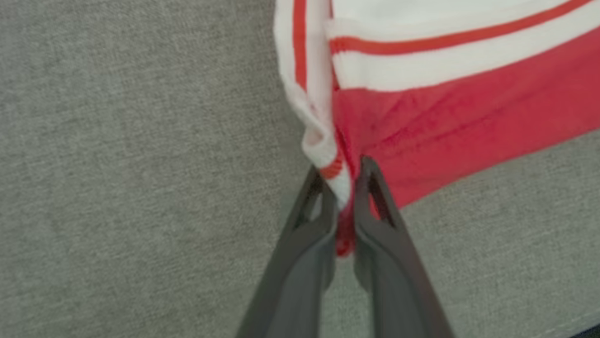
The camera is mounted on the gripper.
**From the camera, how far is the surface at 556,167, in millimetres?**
138

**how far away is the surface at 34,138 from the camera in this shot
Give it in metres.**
0.126

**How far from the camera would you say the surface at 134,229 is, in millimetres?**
129

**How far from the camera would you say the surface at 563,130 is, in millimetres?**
135

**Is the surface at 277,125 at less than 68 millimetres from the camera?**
nope

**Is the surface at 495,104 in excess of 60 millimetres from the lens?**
yep

